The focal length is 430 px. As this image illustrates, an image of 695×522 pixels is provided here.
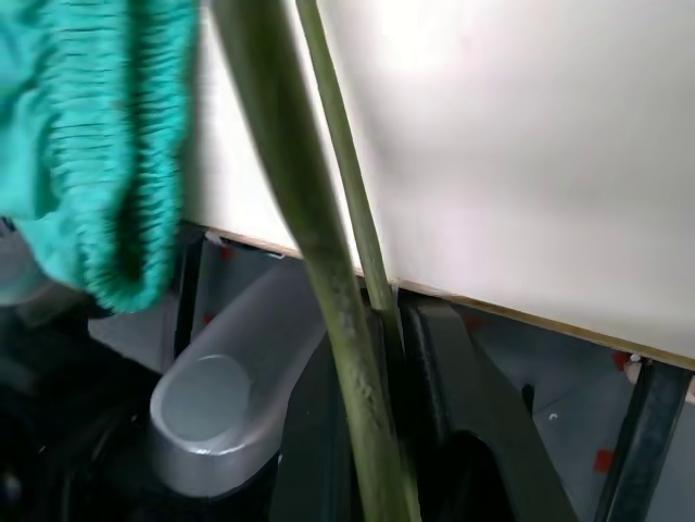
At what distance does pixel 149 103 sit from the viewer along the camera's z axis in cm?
10.5

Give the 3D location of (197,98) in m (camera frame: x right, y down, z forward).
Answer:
(-0.037, -0.041, 0.108)

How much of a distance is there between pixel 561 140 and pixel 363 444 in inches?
2.55

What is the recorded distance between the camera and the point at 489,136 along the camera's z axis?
8.5cm

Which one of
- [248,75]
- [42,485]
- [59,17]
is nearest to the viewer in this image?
[248,75]

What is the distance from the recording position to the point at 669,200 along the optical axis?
7.5cm

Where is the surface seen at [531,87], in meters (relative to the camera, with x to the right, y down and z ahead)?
(0.036, -0.033, 0.080)

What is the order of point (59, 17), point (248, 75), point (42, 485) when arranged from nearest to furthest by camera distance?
point (248, 75)
point (59, 17)
point (42, 485)

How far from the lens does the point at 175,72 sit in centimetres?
10.4

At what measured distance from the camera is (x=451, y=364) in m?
0.068

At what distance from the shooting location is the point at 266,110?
6.6 cm

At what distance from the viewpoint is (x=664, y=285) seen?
0.254 feet

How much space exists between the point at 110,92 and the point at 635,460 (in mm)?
897

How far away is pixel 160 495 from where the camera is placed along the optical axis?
0.861ft

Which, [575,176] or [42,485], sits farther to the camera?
[42,485]

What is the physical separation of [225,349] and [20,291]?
0.173 meters

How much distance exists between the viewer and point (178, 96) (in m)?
0.106

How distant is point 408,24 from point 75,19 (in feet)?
0.255

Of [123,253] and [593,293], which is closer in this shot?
[593,293]

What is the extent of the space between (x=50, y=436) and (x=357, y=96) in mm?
271

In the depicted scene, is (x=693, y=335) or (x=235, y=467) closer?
(x=693, y=335)

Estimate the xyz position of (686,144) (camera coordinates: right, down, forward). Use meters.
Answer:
(0.059, -0.020, 0.073)

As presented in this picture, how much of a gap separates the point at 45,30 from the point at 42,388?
0.779 ft
